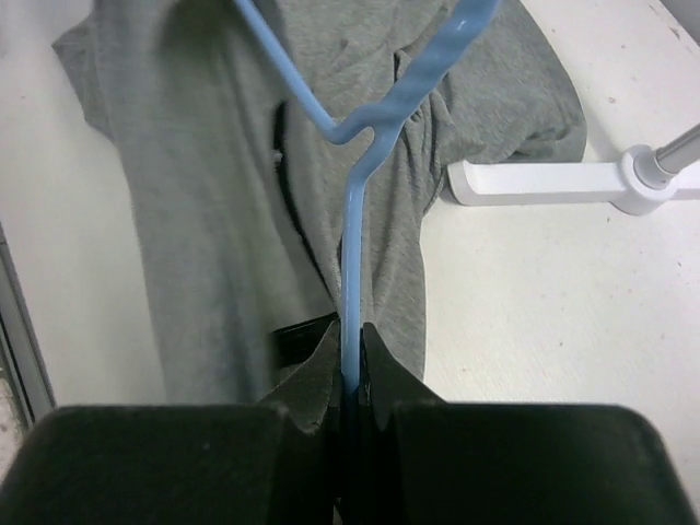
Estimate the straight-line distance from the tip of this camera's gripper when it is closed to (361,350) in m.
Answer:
0.035

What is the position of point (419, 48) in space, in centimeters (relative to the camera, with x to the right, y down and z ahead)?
(5.9, -20.0, 39.5)

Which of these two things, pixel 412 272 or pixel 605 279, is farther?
pixel 605 279

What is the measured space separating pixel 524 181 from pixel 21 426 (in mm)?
389

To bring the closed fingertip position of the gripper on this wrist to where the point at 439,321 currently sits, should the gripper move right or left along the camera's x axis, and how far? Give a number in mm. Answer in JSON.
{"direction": "right", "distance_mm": 64}

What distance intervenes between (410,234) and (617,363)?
19.2 cm

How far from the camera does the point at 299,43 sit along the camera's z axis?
0.347 meters

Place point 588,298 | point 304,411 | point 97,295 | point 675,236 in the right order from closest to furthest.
point 304,411
point 97,295
point 588,298
point 675,236

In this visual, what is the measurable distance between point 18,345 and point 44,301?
0.030 meters

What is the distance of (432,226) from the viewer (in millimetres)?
346

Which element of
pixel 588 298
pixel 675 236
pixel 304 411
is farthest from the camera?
pixel 675 236

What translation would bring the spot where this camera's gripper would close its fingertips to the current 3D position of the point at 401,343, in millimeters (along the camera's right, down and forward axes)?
(33, 30, 143)

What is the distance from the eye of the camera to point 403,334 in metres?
0.294

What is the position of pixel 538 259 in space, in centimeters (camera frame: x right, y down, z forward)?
(15.1, -0.5, 35.2)

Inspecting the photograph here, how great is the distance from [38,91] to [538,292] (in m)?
0.423

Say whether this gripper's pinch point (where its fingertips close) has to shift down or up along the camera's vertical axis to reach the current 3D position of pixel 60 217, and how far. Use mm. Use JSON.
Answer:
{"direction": "up", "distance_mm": 57}

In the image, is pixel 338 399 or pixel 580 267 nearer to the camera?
pixel 338 399

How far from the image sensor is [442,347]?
0.314 metres

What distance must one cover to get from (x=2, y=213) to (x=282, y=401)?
321mm

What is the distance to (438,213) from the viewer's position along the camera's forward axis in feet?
1.153

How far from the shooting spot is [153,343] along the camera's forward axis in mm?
283

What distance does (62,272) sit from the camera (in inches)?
11.36

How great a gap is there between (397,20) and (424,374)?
312 millimetres

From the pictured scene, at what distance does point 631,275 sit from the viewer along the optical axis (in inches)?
14.25

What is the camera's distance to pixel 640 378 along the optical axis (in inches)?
13.02

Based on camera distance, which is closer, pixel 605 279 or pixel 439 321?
pixel 439 321

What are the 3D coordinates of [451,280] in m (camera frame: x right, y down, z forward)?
(0.074, 0.012, 0.333)
